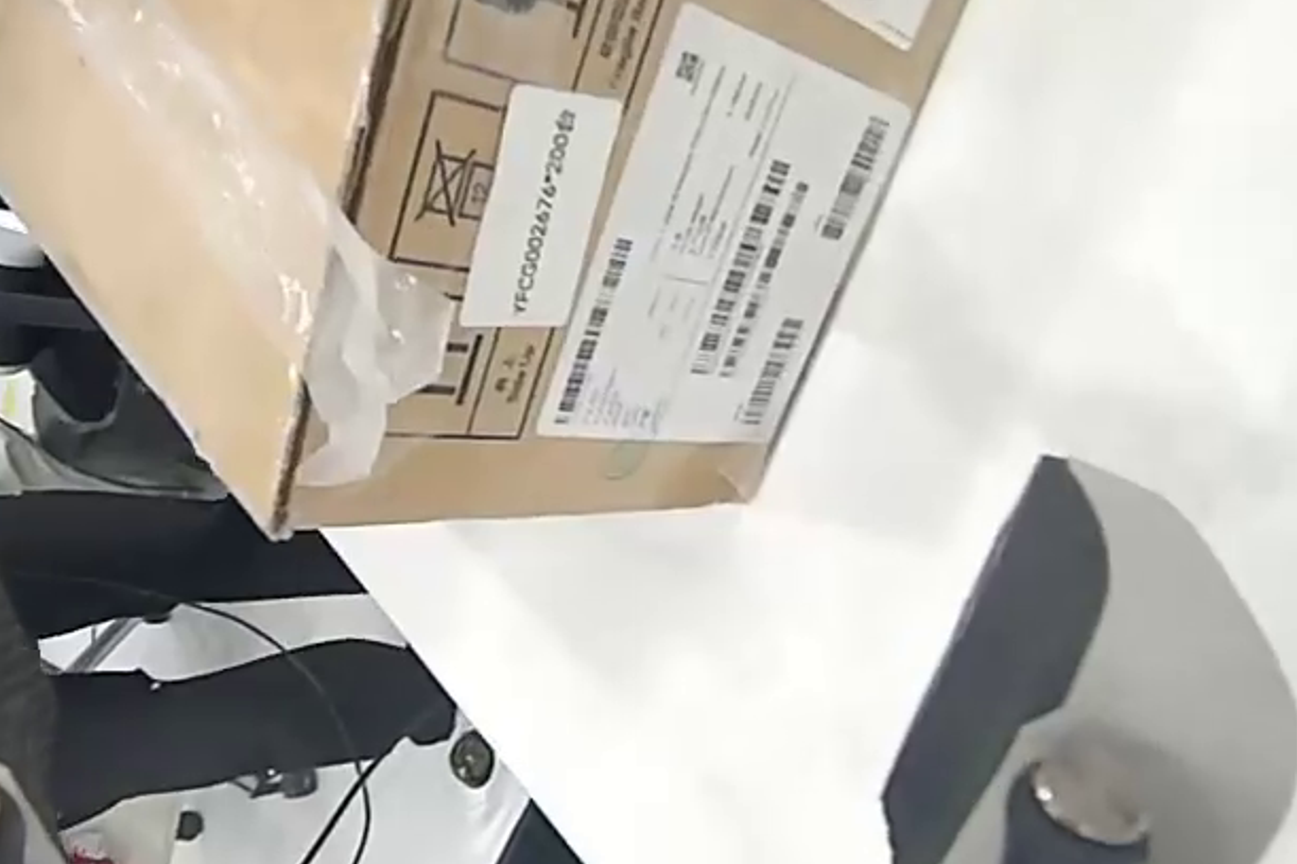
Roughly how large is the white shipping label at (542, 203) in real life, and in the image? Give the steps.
True size: about 5.1 cm
Endpoints: (515, 323), (568, 94)
Size in pixels = sqrt((568 - 515)^2 + (323 - 94)^2) = 235 px
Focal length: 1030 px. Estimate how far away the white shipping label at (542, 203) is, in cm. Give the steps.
Depth = focal length * true size / size in pixels = 1030 * 5.1 / 235 = 22.4 cm
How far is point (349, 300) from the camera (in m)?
0.201
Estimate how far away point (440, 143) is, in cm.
20.0
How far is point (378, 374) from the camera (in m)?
0.209
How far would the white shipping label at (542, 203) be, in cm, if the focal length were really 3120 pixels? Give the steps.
Depth = focal length * true size / size in pixels = 3120 * 5.1 / 235 = 67.7 cm
